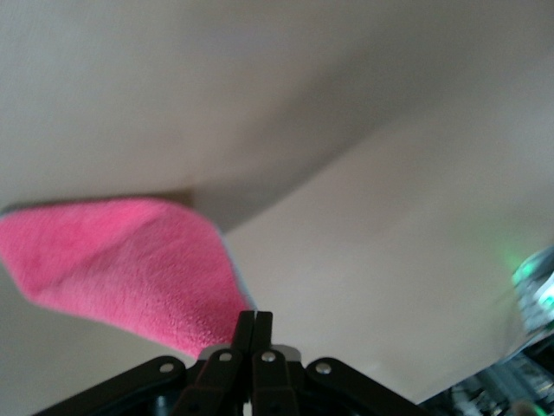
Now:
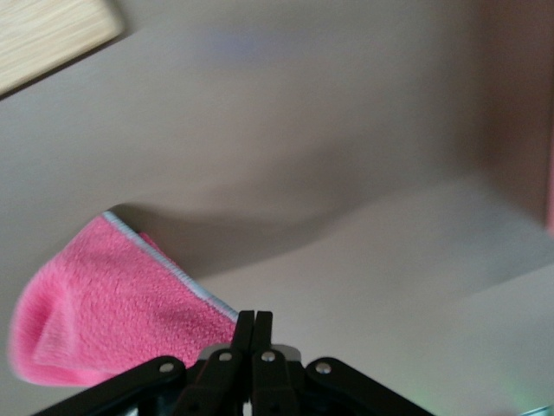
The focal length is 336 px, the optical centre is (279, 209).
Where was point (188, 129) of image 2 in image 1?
out of view
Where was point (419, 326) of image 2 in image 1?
[512, 91]
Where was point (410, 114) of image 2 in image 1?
out of view
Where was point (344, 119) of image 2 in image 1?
out of view
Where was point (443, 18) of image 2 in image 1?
out of view
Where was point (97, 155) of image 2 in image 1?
out of view
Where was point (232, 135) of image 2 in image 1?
out of view
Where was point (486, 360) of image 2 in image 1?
out of view
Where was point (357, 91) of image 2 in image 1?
out of view
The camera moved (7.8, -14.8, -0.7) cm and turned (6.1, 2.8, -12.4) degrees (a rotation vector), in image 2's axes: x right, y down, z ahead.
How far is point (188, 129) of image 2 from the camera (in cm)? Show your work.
Match in image 1: out of view, so can't triangulate
Estimated depth ≈ 21.1 cm
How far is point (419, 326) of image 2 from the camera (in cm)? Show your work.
Match in image 1: (512, 91)
Lens distortion: small
Corrected for the turn = (512, 91) rotated by (-6.1, -2.8, 12.4) degrees = (499, 180)
Disparity in y = 180 - 326 = -146 px
Pixels from centre = 180 - 209 = -29 px
Depth = (focal length · move down - pixels from centre · move ahead) / disparity = (336 · (-14.8) - (-29) · (-0.7)) / (-146) = (-4972.8 - 20.3) / (-146) = -4993.1 / (-146) = 34.2 cm
